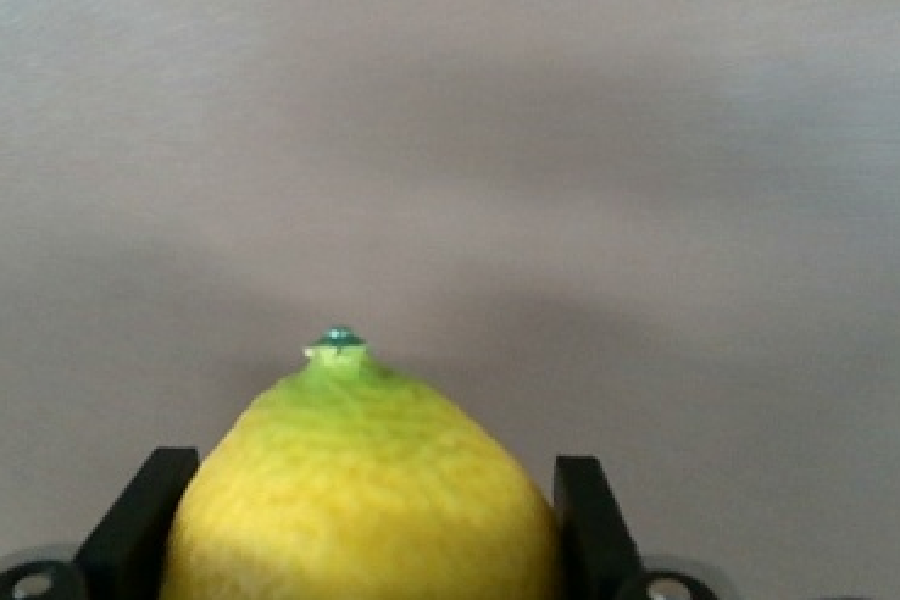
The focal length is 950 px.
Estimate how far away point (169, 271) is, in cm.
22.2
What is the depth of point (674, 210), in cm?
22.8
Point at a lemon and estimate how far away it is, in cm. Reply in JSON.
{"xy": [364, 571], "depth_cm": 11.2}
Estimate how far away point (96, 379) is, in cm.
22.3
